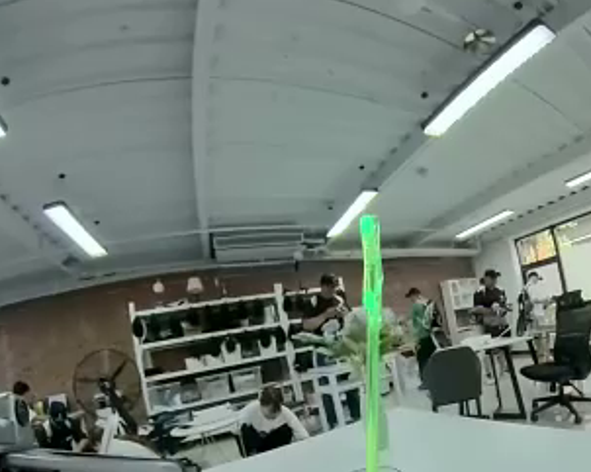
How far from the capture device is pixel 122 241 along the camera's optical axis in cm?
458.8

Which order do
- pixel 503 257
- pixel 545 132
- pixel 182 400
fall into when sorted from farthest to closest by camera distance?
1. pixel 503 257
2. pixel 182 400
3. pixel 545 132

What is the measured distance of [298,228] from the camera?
5.230 meters

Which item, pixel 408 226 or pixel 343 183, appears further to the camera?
pixel 408 226

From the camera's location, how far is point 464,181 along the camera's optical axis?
441.9 centimetres

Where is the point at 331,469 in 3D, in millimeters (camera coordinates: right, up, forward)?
(61, -514, 523)

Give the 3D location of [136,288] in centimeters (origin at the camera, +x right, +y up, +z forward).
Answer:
(-280.8, -76.7, 508.0)

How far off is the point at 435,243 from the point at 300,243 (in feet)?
8.954

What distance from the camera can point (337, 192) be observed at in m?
4.598

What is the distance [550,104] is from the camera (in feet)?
8.939

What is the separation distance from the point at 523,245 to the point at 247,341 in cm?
532.4

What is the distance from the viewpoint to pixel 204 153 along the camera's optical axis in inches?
118.83

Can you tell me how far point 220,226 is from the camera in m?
4.895

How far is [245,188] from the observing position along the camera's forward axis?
13.671 feet

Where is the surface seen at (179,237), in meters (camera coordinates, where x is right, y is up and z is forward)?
(-1.886, 0.028, 4.969)

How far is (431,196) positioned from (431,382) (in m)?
3.733

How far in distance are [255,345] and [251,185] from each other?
7.843 ft

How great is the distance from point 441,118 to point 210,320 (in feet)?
13.342

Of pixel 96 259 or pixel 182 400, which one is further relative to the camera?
pixel 96 259

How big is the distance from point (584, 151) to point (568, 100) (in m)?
1.071

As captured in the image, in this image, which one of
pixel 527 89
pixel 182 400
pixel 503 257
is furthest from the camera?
pixel 503 257

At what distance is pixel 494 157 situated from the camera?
3817 millimetres
